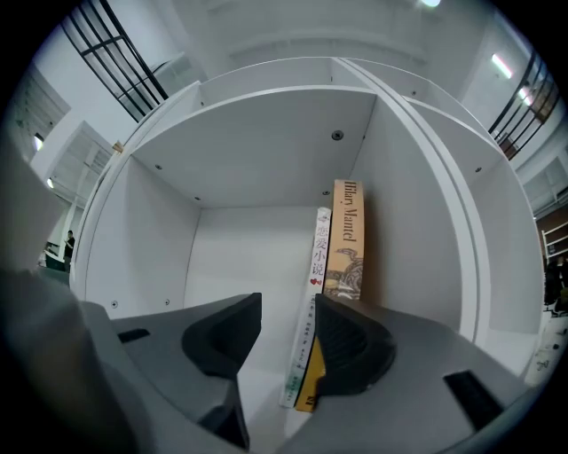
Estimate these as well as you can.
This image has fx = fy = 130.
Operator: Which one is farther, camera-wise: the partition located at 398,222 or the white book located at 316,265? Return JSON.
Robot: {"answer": "white book"}
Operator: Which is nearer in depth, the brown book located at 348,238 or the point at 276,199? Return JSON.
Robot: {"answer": "brown book located at 348,238"}
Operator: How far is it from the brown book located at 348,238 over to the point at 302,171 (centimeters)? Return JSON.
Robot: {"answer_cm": 14.7}
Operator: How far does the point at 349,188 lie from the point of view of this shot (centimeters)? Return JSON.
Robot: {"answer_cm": 13.1}
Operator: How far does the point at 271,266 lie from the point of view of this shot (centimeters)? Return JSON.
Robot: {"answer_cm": 29.0}
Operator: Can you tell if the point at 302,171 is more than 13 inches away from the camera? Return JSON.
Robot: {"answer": false}
